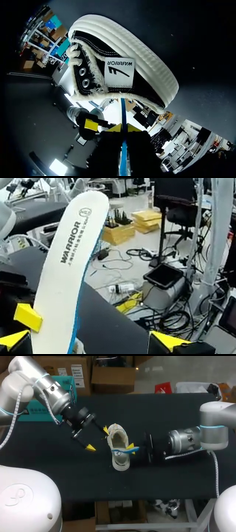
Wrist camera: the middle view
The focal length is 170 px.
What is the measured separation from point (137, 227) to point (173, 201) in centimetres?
142.1

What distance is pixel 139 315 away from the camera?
3.820 ft

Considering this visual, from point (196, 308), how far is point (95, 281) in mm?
1016

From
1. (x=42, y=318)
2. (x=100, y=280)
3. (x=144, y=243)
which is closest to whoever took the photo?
(x=42, y=318)

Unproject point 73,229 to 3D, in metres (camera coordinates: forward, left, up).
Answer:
(0.189, 0.051, 0.043)

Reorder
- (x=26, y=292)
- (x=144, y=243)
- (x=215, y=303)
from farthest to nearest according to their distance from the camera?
1. (x=144, y=243)
2. (x=215, y=303)
3. (x=26, y=292)

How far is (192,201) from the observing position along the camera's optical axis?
126.2 centimetres

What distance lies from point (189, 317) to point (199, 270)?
380 millimetres

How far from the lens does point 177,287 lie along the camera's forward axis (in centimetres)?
108.8

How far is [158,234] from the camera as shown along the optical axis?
8.810ft

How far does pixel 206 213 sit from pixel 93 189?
5.441ft

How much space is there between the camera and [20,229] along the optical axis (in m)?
1.132

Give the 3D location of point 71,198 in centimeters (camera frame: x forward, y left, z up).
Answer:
(184.3, 53.0, 81.8)

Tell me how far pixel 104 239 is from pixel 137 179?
4958 millimetres

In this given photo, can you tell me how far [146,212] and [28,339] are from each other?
3.094 m

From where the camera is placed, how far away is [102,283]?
5.437 ft

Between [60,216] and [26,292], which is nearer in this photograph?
[26,292]

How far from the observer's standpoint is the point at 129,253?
7.110 feet

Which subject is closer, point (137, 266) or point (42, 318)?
point (42, 318)

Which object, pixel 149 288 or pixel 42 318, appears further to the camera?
pixel 149 288

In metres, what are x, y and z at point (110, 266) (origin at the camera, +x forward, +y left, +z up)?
(1.907, 0.085, -0.008)

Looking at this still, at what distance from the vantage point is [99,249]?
6.801ft

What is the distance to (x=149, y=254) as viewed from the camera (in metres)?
2.091
